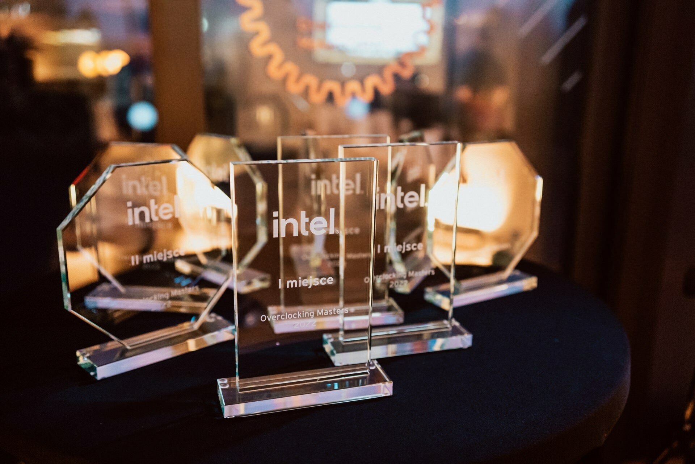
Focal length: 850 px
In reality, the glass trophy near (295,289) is ten centimetres wide.
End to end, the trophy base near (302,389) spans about thirteen centimetres.
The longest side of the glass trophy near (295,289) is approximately nineteen centimetres.
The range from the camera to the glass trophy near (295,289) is sixty-five centimetres.
